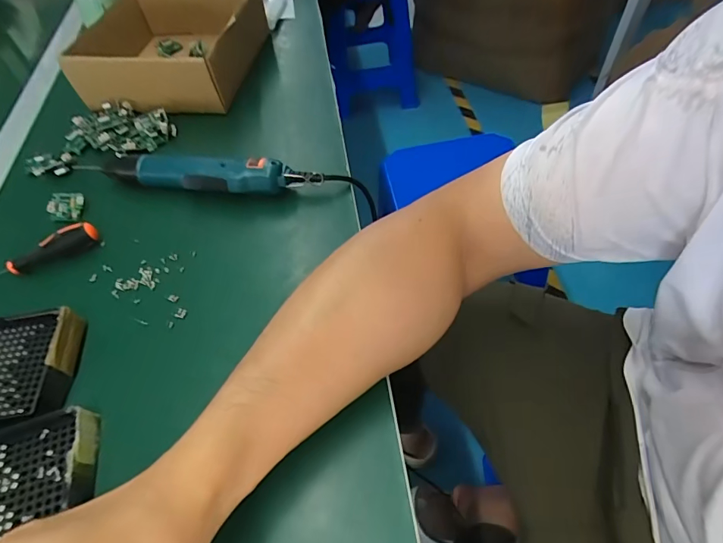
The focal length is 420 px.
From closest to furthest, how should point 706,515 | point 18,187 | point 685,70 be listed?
point 685,70, point 706,515, point 18,187

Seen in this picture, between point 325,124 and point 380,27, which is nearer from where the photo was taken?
point 325,124

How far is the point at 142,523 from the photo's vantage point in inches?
7.42

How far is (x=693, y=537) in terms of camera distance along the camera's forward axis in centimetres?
29.8

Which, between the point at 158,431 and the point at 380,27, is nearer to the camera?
the point at 158,431

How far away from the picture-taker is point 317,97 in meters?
0.521

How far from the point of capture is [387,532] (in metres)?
0.264

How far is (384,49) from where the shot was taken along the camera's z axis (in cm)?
208.1

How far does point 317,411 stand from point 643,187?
221 mm

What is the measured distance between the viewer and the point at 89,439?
298mm

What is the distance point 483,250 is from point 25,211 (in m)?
0.472

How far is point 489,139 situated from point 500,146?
4.4 centimetres

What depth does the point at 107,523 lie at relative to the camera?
18.5cm

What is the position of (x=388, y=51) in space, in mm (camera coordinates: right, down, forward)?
(133, -1085, 2098)

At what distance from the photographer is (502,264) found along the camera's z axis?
31.5 cm

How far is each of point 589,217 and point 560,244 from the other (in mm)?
31

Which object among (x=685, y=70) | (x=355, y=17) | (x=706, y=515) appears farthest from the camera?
(x=355, y=17)

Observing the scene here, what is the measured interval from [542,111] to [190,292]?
1742mm

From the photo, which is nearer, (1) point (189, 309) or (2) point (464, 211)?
(2) point (464, 211)

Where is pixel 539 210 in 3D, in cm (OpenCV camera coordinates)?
(11.2, -3.9, 26.8)

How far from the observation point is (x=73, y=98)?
0.535m

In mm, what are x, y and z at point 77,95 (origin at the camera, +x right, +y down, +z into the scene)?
(-358, -221, 535)

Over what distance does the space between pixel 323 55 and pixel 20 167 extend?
1.295ft
